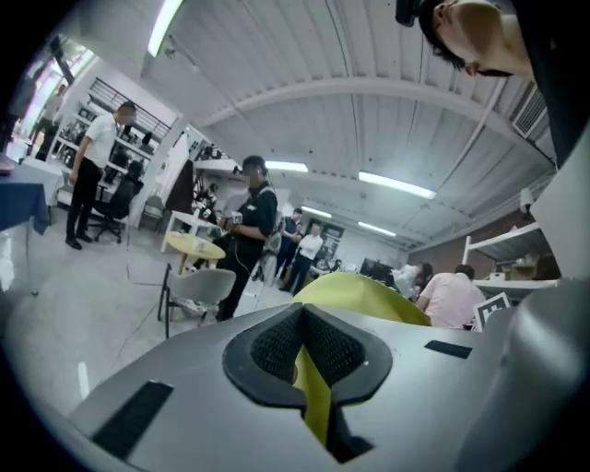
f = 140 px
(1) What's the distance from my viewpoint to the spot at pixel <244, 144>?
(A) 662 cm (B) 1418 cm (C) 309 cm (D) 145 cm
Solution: C
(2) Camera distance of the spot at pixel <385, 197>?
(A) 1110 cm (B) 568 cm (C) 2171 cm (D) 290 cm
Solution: D
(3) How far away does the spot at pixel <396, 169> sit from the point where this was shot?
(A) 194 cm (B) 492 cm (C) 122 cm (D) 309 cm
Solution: A
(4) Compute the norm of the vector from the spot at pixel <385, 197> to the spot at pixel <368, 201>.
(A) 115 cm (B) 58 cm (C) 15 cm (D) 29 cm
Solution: B
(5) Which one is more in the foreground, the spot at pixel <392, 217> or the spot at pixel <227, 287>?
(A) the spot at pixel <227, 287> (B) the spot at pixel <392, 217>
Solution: A
